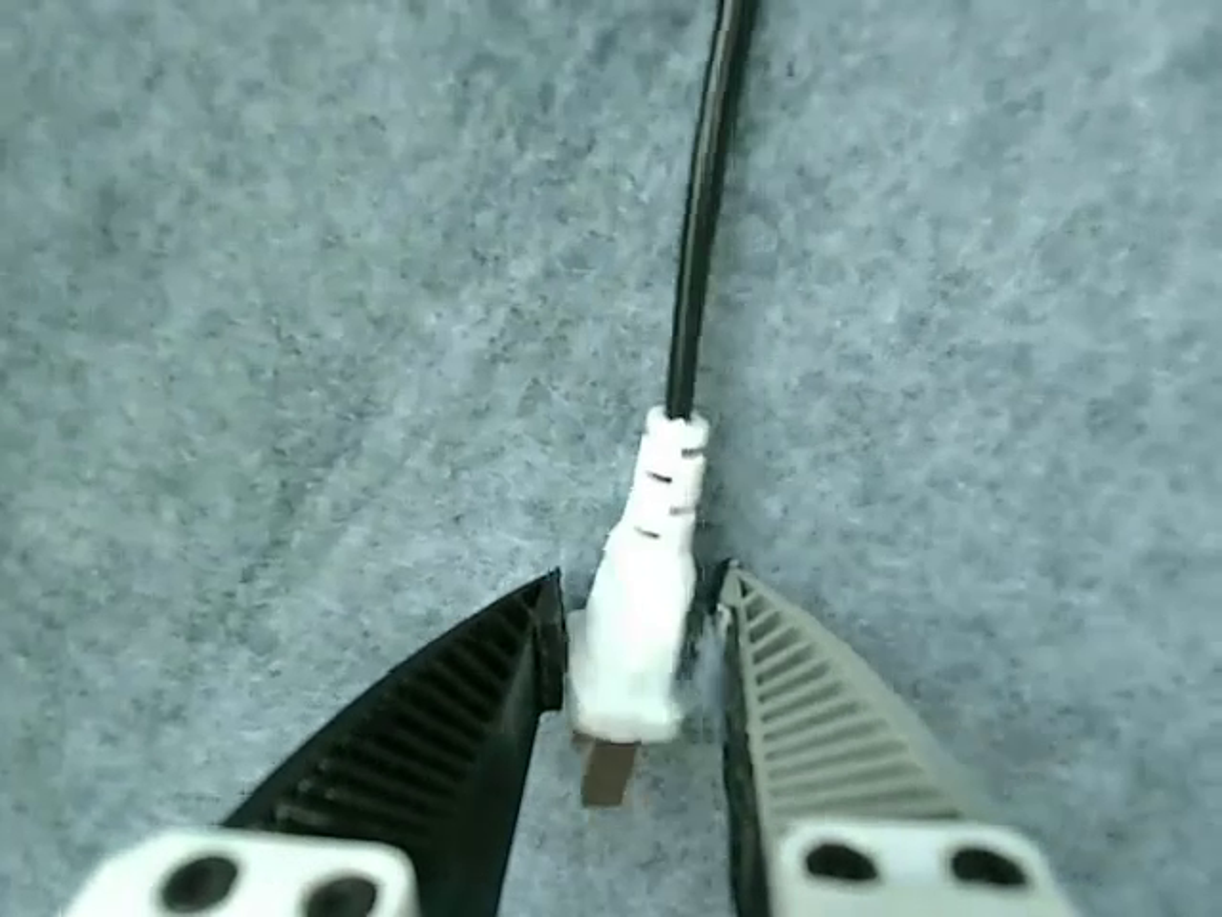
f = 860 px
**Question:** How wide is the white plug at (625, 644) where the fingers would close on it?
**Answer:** 0.013 m

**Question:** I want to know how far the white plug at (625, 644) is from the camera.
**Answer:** 0.113 m

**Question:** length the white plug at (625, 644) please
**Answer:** 0.045 m

